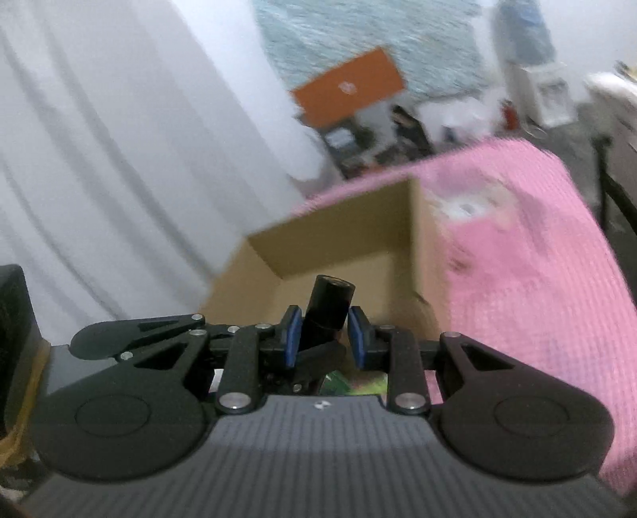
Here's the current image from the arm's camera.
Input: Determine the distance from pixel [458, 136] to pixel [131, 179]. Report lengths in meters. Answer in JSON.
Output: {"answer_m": 1.748}
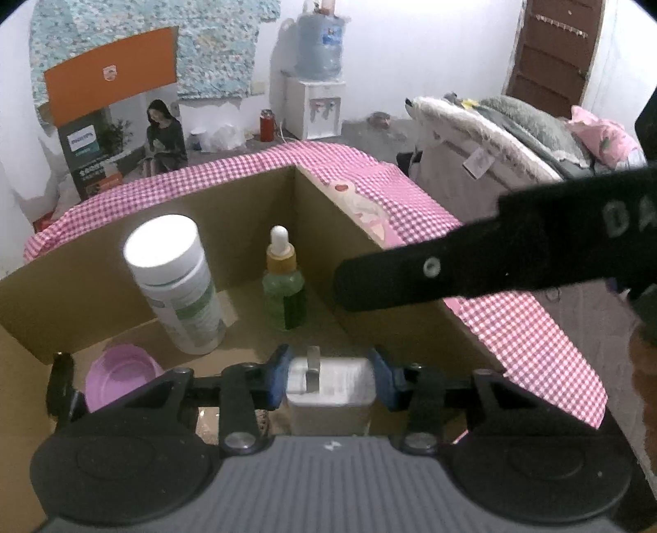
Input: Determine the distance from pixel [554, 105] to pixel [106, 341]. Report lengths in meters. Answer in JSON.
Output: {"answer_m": 3.037}
